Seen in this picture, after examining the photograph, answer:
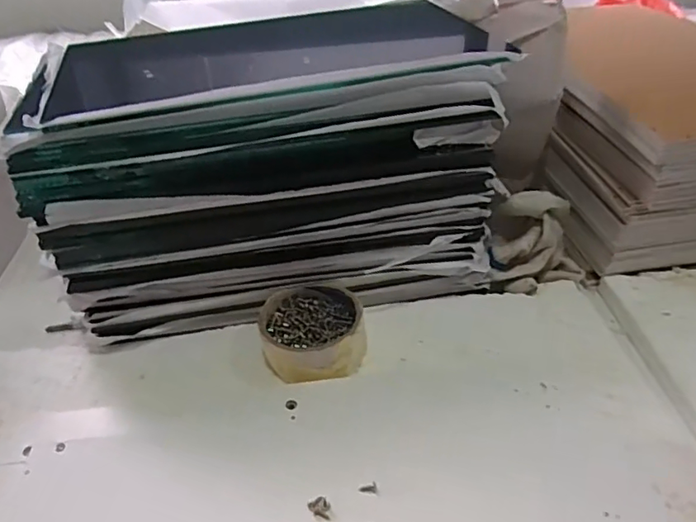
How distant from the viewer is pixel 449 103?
1.339ft

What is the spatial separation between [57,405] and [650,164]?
509 mm

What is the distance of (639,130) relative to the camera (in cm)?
46.5

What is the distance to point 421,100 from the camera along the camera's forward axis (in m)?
0.406

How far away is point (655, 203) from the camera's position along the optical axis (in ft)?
1.544

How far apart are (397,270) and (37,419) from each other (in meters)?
0.308

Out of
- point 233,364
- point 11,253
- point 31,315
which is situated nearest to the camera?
point 233,364

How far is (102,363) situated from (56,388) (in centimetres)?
4.2

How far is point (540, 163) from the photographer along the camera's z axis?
62.7cm

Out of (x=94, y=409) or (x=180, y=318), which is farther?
(x=180, y=318)

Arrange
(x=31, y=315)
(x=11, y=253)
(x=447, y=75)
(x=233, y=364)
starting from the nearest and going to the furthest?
(x=447, y=75)
(x=233, y=364)
(x=31, y=315)
(x=11, y=253)

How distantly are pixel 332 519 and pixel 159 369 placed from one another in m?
0.198

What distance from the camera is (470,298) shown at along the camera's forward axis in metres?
0.513

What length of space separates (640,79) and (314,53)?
382 millimetres

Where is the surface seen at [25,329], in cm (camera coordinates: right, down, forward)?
(-30.8, 6.5, 50.5)

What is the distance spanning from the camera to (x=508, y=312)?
0.492 metres

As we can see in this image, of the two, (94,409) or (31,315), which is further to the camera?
(31,315)

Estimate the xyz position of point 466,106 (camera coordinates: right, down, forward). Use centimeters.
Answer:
(8.8, -11.5, 41.2)

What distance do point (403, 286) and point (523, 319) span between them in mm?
107

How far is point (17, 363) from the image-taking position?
0.457 m

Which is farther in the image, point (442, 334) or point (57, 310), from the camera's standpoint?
point (57, 310)

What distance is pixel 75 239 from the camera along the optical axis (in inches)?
16.37

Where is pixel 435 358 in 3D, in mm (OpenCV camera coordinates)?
(72, 81, 455)
